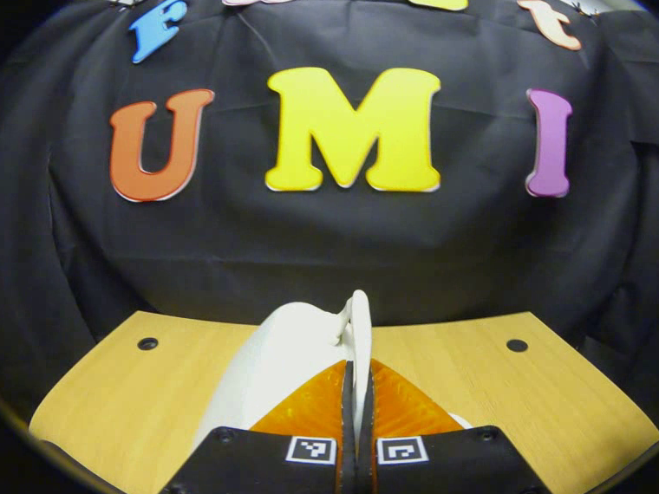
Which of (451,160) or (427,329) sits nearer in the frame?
(451,160)

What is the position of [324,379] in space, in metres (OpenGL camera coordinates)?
(-0.004, -0.071, -0.118)

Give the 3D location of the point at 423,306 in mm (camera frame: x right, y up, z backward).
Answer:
(201, -147, -556)

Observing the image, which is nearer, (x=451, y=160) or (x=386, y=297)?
(x=451, y=160)

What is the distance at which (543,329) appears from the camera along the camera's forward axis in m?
0.474

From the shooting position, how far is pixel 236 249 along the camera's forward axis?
21.45 inches

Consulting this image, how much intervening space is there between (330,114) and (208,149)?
25.8 centimetres

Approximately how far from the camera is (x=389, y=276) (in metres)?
0.537

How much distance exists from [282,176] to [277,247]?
0.156 meters

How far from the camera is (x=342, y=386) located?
11.0cm

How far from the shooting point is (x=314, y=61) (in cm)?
42.8

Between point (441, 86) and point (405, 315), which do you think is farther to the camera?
point (405, 315)

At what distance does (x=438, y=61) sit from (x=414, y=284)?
537 mm

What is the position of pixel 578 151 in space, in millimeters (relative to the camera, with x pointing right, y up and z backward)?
(578, 263, -409)

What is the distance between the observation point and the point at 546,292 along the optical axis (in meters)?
0.519

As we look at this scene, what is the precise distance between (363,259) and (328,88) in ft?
1.265

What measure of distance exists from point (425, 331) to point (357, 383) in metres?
0.499

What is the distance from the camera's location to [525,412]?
0.883ft

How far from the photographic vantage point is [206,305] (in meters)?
0.589

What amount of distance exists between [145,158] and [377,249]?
57.5 centimetres

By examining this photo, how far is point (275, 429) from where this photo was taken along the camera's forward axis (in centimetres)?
7.4
